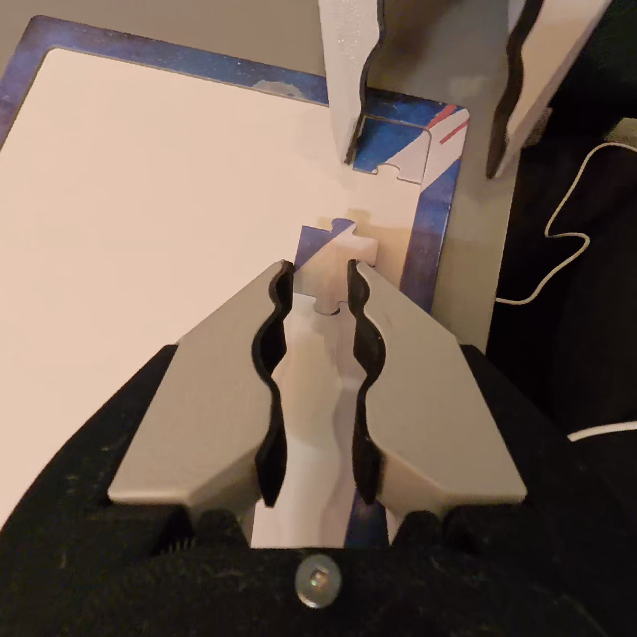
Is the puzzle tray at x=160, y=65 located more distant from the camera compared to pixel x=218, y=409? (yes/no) yes
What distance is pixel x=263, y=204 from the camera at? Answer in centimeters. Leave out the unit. 17.4
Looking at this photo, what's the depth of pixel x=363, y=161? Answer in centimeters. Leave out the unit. 17.6
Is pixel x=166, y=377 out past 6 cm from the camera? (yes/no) yes
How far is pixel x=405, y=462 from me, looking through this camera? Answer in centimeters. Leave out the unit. 6.9
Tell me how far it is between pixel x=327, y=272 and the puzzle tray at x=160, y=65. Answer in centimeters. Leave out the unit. 13.3
